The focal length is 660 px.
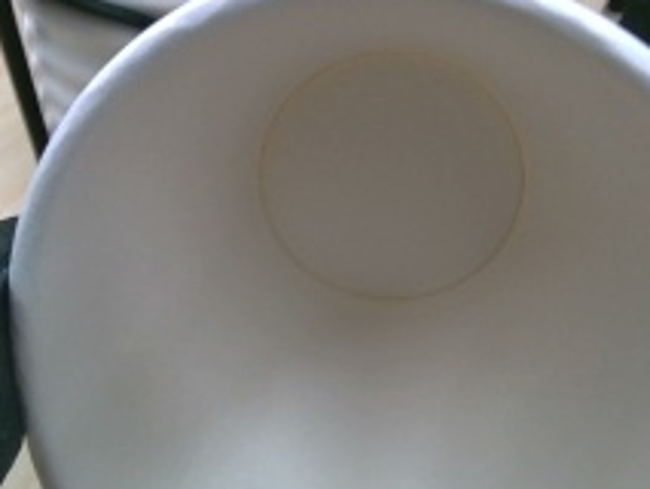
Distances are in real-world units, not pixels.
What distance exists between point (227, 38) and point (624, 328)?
2.41 inches

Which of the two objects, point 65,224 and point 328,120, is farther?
point 328,120

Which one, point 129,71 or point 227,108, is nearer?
point 129,71

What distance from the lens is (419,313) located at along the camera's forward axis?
127 millimetres

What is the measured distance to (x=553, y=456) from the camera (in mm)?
91

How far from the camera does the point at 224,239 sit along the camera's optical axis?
0.365ft

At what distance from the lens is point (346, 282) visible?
0.14 m

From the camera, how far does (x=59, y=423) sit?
79 mm

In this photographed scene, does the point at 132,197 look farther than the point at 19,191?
No

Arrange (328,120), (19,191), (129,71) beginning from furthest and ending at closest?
(19,191)
(328,120)
(129,71)

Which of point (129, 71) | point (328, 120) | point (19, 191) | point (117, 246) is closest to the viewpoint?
point (129, 71)

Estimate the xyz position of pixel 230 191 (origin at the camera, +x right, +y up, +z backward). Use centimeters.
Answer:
(-1.6, 0.9, -11.2)

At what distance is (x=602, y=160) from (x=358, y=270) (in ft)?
0.20

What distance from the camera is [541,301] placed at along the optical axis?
0.10 metres

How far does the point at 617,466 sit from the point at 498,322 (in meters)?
0.03

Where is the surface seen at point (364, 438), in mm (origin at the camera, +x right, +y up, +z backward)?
(6, -29, -102)

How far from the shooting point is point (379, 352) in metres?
0.12

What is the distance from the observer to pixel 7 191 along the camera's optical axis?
27.8 cm

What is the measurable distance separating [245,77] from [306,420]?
5.2 centimetres

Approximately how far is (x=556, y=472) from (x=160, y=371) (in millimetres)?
54

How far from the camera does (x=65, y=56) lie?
0.17 m

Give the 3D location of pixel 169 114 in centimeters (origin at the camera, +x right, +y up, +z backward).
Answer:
(-1.9, 1.6, -7.9)
